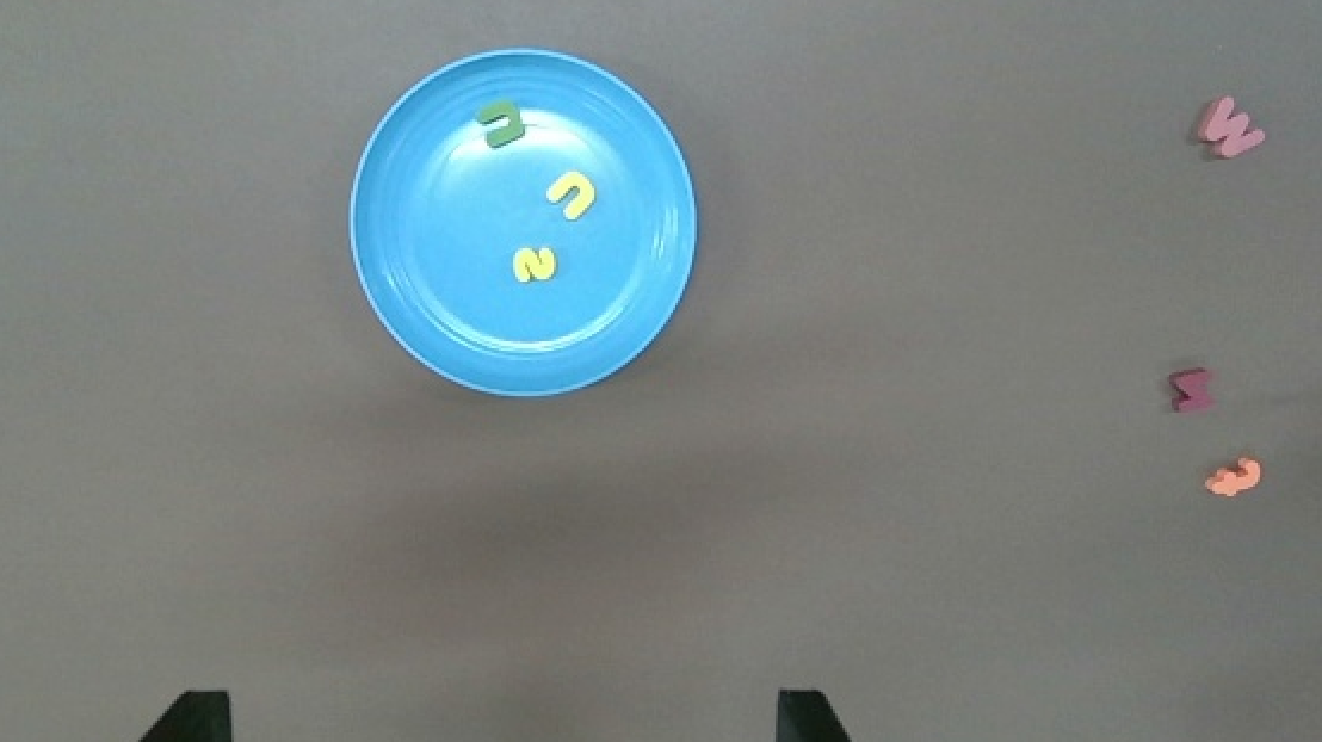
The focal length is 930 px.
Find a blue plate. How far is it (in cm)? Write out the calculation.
Position in the image: (519, 280)
Edge pixels: (351, 223), (695, 223)
Span in pixels = 695 - 351 = 344 px
Physical span ~ 19.6 cm
Distance from the camera = focal length * physical span / span in pixels = 930 * 19.6 / 344 = 53.0 cm
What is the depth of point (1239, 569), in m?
0.60
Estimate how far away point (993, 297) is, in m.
0.56
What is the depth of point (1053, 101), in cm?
53.7
